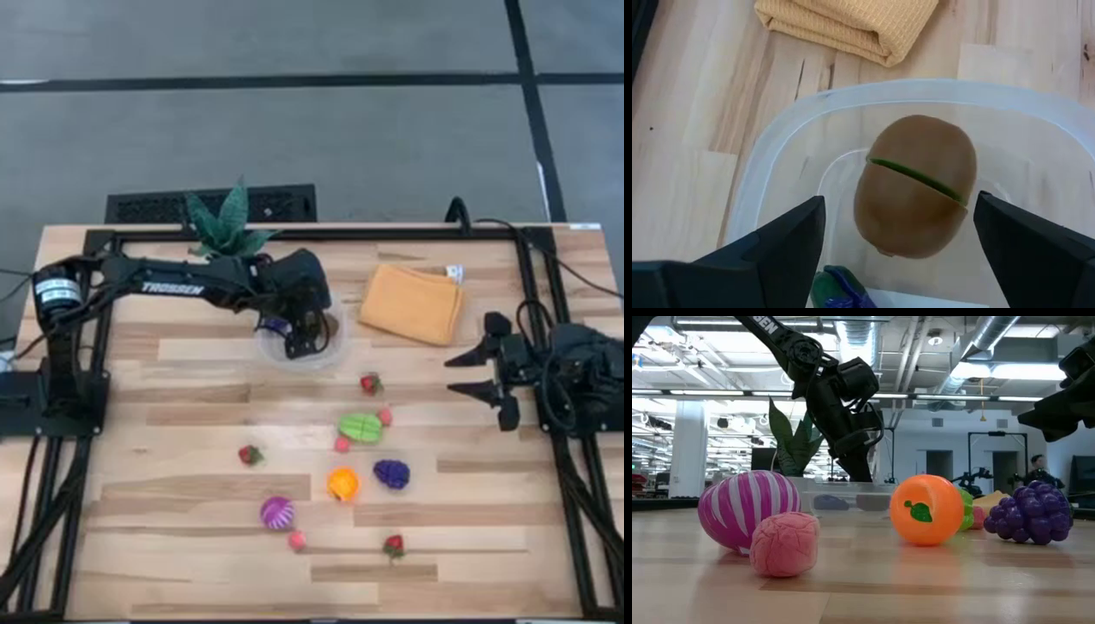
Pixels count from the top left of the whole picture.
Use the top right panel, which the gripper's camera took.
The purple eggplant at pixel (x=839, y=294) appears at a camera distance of 13.1 centimeters.
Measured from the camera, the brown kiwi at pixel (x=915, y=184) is 11.1 centimeters away.
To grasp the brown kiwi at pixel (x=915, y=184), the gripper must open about 4.6 centimeters.
